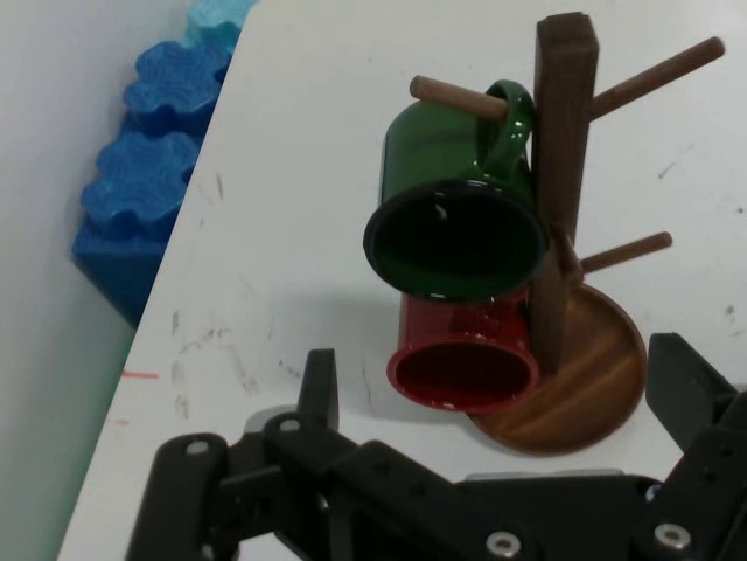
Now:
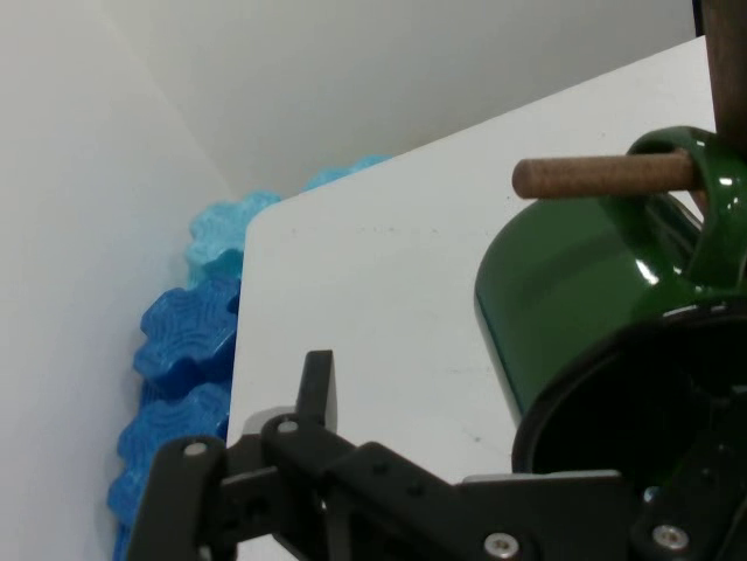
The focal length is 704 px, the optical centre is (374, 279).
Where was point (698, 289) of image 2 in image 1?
[486, 175]
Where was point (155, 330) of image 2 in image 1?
[148, 72]
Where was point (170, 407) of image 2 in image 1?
[148, 141]
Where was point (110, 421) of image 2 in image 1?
[93, 136]
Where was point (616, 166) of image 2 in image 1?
[466, 96]
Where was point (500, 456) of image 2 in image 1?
hidden
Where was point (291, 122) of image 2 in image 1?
out of view
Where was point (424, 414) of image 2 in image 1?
[343, 212]
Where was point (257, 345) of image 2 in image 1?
[231, 116]
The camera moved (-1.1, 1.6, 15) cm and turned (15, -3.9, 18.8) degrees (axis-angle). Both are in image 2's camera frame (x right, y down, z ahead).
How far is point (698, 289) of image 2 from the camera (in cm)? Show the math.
Match in image 1: (486, 175)
Lens distortion: small
With the camera's turn undone = (486, 175) rotated by (-15, 3.9, -18.8) degrees = (524, 318)
Disparity in x = 524 - 698 = -174 px
Pixels from centre = 524 - 374 = 150 px
Depth = (focal length × move right - pixels from centre × move ahead) / disparity = (704 × (-1.1) - 150 × 15) / (-174) = (-774.4 - 2250) / (-174) = -3024.4 / (-174) = 17.4 cm
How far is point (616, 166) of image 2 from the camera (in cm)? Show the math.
Match in image 1: (466, 96)
Lens distortion: small
With the camera's turn undone = (466, 96) rotated by (-15, 3.9, -18.8) degrees = (477, 254)
Disparity in x = 477 - 616 = -139 px
Pixels from centre = 477 - 374 = 103 px
Depth = (focal length × move right - pixels from centre × move ahead) / disparity = (704 × (-1.1) - 103 × 15) / (-139) = (-774.4 - 1545) / (-139) = -2319.4 / (-139) = 16.7 cm
